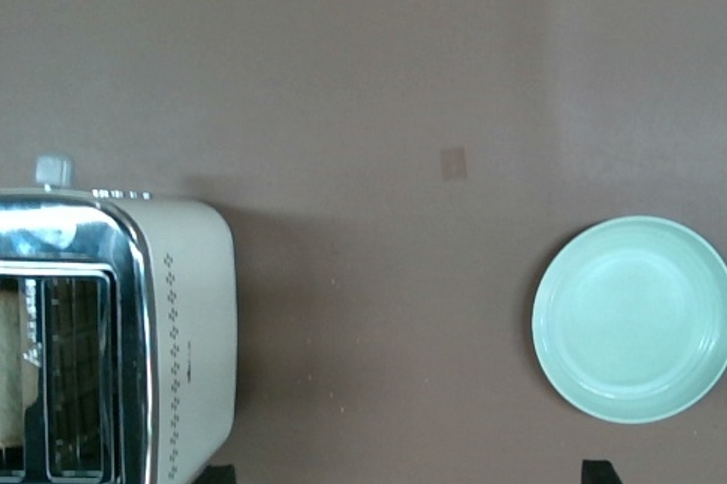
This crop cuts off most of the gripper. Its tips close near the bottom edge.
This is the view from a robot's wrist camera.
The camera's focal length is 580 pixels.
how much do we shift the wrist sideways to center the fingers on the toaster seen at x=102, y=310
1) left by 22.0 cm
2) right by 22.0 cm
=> 1
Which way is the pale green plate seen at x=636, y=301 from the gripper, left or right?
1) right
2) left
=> 1
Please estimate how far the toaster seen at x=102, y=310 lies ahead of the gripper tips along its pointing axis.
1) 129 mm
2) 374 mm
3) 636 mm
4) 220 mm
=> 4
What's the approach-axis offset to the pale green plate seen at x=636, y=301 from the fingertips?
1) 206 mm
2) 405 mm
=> 2
